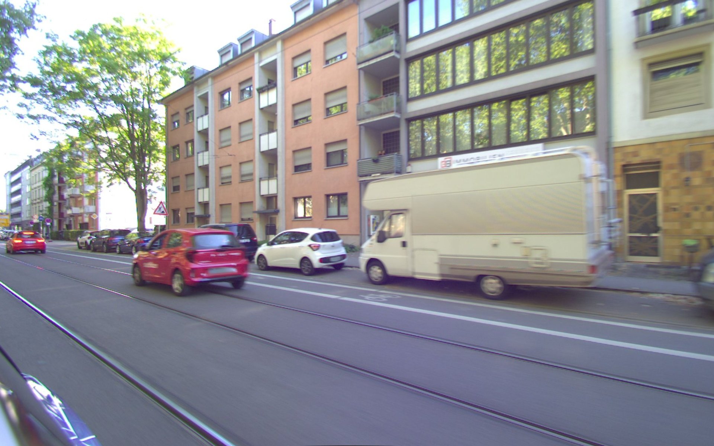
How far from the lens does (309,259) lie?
11.9 metres

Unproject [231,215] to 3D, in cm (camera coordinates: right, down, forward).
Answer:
(-908, -47, 2796)

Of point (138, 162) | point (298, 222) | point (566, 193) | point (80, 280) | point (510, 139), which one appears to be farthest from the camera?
point (138, 162)

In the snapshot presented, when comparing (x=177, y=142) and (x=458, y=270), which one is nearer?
(x=458, y=270)

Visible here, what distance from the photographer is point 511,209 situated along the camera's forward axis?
7.46 m

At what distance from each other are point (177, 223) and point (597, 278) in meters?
34.3

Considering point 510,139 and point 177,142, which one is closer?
point 510,139

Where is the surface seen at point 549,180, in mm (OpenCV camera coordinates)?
(3731, -762, 7000)

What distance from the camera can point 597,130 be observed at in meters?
12.7

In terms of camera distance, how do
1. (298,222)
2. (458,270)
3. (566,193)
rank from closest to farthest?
1. (566,193)
2. (458,270)
3. (298,222)

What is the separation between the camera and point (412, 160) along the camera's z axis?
58.0 ft

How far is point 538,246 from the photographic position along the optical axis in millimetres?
7157

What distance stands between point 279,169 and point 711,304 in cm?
2101

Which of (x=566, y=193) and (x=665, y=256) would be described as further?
(x=665, y=256)

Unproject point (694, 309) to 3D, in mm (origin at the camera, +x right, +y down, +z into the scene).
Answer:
(6220, 1556, 6734)

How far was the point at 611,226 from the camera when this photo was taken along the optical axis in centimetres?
697

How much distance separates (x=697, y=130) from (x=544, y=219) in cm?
828

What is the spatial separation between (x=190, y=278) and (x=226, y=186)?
22369 millimetres

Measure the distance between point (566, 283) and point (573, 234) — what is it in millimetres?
905

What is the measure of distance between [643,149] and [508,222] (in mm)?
7911

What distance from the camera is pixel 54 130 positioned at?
3313 centimetres

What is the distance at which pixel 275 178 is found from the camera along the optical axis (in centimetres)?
2390

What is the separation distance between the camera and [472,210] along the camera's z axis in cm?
809
